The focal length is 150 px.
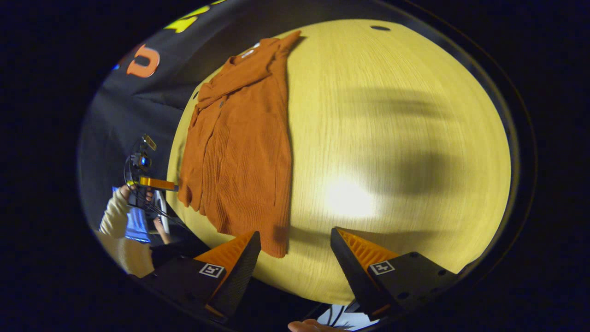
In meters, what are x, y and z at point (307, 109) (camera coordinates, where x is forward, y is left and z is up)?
(0.197, -0.017, 0.099)

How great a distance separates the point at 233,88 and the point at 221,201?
0.300m

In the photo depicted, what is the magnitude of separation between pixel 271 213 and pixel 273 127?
138 millimetres

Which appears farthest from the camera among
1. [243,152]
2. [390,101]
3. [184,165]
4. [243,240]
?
[184,165]

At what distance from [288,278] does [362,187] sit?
18.6cm

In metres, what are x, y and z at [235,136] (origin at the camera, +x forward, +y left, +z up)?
(0.250, 0.110, 0.069)

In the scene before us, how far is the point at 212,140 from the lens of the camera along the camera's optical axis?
0.888 ft

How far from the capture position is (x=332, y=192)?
164 millimetres

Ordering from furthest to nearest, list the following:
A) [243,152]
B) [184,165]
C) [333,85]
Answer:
[184,165] > [243,152] > [333,85]

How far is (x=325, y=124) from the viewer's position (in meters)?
0.181

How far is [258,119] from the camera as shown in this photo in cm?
22.7

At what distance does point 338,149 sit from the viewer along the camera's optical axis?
0.550 ft

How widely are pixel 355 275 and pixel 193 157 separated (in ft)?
1.442

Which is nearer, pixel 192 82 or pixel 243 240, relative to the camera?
pixel 243 240

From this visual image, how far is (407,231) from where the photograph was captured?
112mm

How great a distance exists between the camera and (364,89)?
157mm

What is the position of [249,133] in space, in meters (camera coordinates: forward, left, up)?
(0.234, 0.078, 0.068)

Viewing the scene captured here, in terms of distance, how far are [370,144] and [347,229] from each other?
11.1 cm

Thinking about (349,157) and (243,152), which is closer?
(349,157)

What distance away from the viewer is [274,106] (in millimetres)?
217

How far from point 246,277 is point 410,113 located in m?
0.246

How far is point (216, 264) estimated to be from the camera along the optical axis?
0.071m

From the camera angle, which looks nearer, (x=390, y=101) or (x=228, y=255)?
(x=228, y=255)
